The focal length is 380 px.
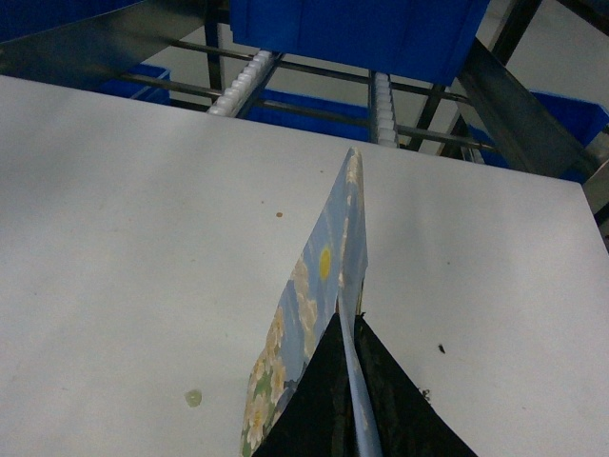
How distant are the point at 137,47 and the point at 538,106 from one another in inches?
26.13

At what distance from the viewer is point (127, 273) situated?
0.258 m

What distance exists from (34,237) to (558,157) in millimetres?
531

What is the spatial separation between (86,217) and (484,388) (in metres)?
0.300

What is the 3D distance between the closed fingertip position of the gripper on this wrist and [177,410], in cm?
15.6

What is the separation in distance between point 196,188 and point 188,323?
0.119 meters

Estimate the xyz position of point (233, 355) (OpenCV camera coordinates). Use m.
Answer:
(-0.048, 0.072, 0.232)

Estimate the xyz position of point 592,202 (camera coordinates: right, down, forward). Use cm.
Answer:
(27.9, -3.4, 37.9)

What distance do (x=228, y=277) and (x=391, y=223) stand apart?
136 millimetres

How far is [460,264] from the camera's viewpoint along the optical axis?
29.3 centimetres

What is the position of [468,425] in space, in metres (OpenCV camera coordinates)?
(0.092, 0.112, 0.225)

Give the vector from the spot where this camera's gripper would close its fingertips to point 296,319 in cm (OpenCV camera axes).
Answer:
(-1.5, 1.0, 4.8)

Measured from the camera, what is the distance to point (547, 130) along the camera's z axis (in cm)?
50.0

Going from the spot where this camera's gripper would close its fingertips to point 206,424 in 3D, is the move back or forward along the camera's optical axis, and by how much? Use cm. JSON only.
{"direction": "forward", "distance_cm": 10.7}

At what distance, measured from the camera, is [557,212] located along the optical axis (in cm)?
33.9

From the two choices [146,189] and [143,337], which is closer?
[143,337]

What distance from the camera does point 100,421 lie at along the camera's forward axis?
203 mm

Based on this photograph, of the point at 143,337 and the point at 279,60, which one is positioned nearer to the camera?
the point at 143,337

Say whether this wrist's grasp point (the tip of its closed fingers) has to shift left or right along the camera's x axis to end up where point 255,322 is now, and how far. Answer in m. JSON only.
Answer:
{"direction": "left", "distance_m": 0.045}

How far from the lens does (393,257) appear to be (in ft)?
0.951

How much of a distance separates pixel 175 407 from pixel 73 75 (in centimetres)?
51.2

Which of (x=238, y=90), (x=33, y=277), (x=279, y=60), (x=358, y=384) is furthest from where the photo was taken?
(x=279, y=60)

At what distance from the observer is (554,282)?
293 millimetres

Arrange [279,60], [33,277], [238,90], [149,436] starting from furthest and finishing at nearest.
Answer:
[279,60] > [238,90] > [33,277] > [149,436]

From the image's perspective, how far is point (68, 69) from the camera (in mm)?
511

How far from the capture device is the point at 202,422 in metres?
0.208

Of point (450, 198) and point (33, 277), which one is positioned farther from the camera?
point (450, 198)
